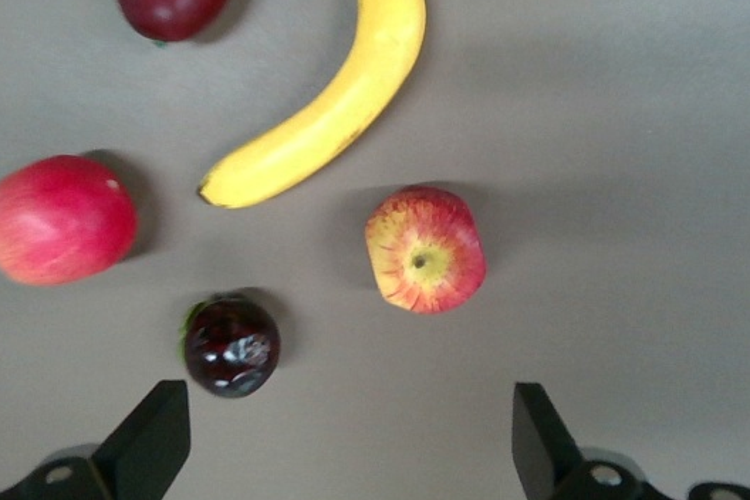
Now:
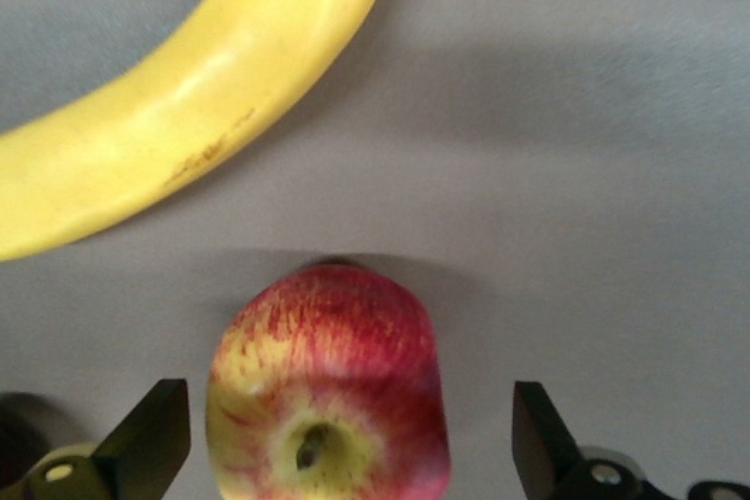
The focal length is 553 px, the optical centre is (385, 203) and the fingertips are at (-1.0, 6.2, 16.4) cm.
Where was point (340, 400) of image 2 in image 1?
[431, 234]
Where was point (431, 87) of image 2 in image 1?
[452, 82]
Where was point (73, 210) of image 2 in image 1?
[291, 171]
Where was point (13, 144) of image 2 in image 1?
[260, 143]
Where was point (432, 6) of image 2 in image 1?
[447, 33]
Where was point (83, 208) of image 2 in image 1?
[296, 169]
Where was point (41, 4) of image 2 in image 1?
[249, 76]
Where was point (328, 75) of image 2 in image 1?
[399, 88]
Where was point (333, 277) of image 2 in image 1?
[416, 189]
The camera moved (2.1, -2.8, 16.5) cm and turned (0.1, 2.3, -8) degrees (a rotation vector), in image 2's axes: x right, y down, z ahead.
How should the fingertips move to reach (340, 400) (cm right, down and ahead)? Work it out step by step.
Match in image 1: (431, 234)
Lens distortion: small
Without the rotation = (431, 234) rotated by (-0.1, -2.3, 8) degrees = (404, 239)
Shift in y = 239 - 400 = -161 px
Pixels from centre = 239 - 203 = 36 px
Depth = (focal length * move down - pixels from centre * move ahead) / shift = (553 * (-2.8) - 36 * 16.5) / (-161) = (-1548.4 - 594) / (-161) = -2142.4 / (-161) = 13.3 cm
Right of the camera = (x - centre x) * depth / focal length = (340 - 385) * 13.3 / 553 = -1.1 cm
Down from the camera = (y - centre y) * depth / focal length = (400 - 203) * 13.3 / 553 = 4.7 cm
From the fingertips = (right, down, depth) - fingertips = (-1.1, 4.7, 13.3) - (-1.0, 6.2, 16.4) = (-0.1, -1.5, -3.1) cm
Would the fingertips close on that exact spot? maybe
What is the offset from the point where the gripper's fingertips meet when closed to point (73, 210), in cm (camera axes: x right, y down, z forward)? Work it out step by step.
Match in image 1: (291, 171)
Lens distortion: small
Without the rotation = (291, 171) rotated by (-0.1, -2.3, 8) degrees = (273, 157)
Shift in x = 273 - 73 = 200 px
Pixels from centre = 273 - 385 = -112 px
Depth = (focal length * move right - pixels from centre * move ahead) / shift = (553 * 2.1 - (-112) * 16.5) / 200 = (1161.3 - (-1848)) / 200 = 3009.3 / 200 = 15.0 cm
Right of the camera = (x - centre x) * depth / focal length = (73 - 385) * 15.0 / 553 = -8.5 cm
Down from the camera = (y - centre y) * depth / focal length = (210 - 203) * 15.0 / 553 = 0.2 cm
From the fingertips = (right, down, depth) - fingertips = (-8.5, 0.2, 15.0) - (-1.0, 6.2, 16.4) = (-7.5, -6.0, -1.4) cm
Would the fingertips close on that exact spot? no
